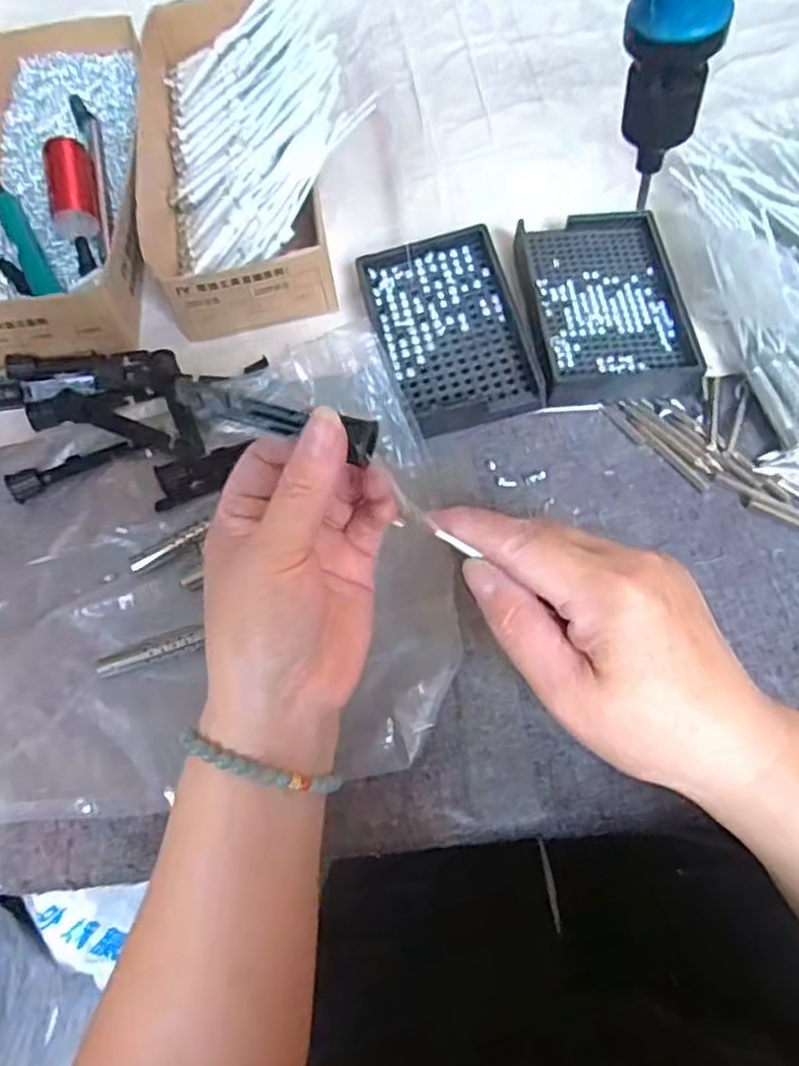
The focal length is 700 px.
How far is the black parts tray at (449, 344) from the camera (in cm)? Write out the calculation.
Opposite edges: (419, 241), (480, 424)
Actual span ≈ 12.0 cm
Apparent span = √((480 − 419)² + (424 − 241)²) = 193 px
Depth = focal length × actual span / apparent span = 700 × 12.0 / 193 = 43.5 cm
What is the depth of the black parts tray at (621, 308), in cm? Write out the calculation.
Opposite edges: (582, 214), (626, 399)
Actual span ≈ 11.8 cm
Apparent span = √((626 − 582)² + (399 − 214)²) = 190 px
Depth = focal length × actual span / apparent span = 700 × 11.8 / 190 = 43.5 cm
